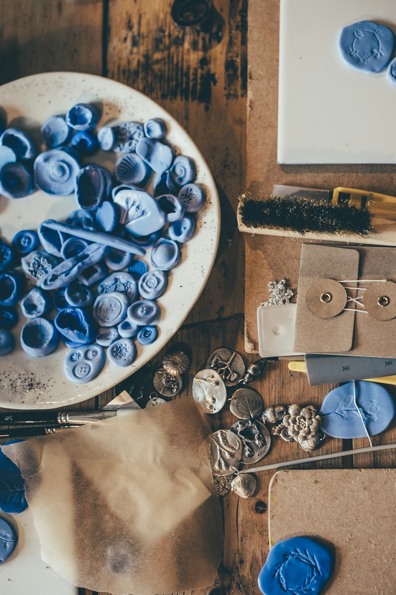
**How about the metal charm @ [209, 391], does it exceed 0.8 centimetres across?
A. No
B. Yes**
B

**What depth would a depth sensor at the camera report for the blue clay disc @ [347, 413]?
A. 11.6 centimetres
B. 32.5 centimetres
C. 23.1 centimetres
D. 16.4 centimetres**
B

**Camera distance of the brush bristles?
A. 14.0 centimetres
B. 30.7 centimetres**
B

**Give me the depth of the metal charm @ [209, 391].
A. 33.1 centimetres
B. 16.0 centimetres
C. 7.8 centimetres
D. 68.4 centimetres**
A

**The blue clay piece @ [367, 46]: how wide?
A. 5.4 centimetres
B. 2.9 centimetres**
B

